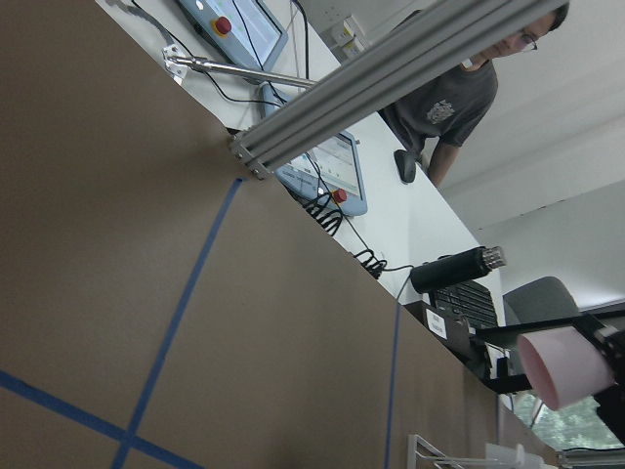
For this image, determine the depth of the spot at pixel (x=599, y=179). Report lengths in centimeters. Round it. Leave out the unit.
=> 207
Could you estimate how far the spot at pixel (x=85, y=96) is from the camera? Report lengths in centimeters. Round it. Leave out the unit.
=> 48
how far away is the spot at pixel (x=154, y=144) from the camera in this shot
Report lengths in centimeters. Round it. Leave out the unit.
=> 53
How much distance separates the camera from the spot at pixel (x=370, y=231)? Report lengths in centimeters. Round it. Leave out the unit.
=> 108
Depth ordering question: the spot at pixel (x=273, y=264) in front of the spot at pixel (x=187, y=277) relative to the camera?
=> Nope
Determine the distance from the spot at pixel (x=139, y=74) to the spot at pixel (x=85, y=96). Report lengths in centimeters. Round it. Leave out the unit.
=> 9
